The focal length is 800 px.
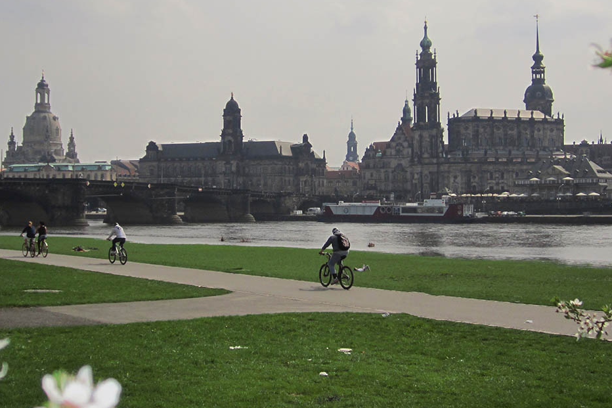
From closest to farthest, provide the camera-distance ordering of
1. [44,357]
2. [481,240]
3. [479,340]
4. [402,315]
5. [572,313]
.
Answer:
[572,313] < [44,357] < [479,340] < [402,315] < [481,240]

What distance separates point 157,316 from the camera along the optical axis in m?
13.8

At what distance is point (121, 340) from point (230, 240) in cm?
4486

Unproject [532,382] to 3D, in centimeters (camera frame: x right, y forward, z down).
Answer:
(258, 931, 202)

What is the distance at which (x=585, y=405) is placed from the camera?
27.7 ft

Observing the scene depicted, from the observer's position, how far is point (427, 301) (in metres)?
16.7

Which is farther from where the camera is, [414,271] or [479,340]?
[414,271]

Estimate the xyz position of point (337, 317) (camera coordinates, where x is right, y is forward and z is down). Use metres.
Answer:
(0.55, 13.91, 1.96)

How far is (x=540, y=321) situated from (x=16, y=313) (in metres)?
9.01

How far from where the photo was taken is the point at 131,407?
770cm

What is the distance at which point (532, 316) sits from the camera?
14589mm

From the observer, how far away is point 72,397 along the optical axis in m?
1.36

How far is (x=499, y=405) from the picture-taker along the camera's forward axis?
27.4ft

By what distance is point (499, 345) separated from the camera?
11529 mm

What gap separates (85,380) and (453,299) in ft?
53.3

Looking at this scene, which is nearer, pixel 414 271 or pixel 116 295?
pixel 116 295

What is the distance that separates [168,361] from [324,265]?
10.3 metres

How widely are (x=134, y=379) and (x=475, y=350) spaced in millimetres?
4792

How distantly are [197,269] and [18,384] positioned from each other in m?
15.7

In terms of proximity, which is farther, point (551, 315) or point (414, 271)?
point (414, 271)

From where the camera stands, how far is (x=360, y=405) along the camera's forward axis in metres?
8.16

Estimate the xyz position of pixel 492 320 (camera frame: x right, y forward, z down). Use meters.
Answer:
(3.23, 14.09, 2.01)

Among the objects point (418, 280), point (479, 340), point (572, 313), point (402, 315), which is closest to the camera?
point (572, 313)
